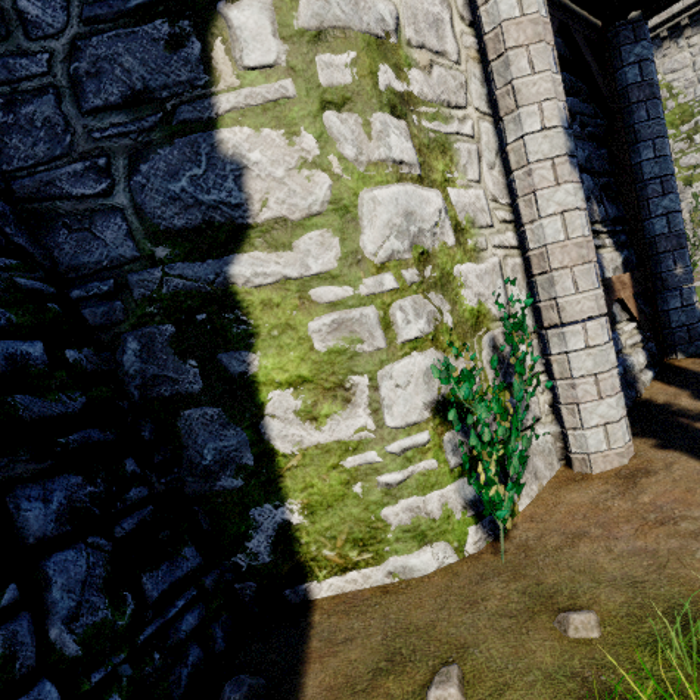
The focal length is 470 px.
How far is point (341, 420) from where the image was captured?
353 centimetres

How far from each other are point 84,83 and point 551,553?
15.7ft

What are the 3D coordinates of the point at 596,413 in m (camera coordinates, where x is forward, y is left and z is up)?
(4.17, -2.30, -0.59)

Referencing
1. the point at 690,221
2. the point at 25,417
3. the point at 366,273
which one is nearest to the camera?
the point at 25,417

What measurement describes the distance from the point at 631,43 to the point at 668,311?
347 centimetres

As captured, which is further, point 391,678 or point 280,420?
point 280,420

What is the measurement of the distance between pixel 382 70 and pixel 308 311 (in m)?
1.93

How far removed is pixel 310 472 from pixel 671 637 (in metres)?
2.45

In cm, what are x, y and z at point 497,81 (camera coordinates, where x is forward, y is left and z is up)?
(429, -135, 242)

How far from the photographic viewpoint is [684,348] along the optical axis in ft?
19.6

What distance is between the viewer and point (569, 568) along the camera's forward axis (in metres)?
3.06

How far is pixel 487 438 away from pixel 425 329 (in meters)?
0.95

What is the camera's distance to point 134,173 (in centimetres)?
365

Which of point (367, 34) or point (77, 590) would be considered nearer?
point (77, 590)

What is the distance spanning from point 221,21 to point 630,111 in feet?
17.2

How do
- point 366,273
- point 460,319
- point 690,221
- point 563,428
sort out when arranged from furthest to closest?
point 690,221, point 563,428, point 460,319, point 366,273

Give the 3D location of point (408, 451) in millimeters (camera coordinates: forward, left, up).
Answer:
(3529, -460, -778)

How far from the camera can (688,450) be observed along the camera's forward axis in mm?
4008

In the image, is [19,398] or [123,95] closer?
[19,398]

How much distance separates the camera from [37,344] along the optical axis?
3201 mm

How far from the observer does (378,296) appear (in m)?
3.53

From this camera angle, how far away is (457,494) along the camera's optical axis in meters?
3.62

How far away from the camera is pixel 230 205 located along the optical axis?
3571 millimetres
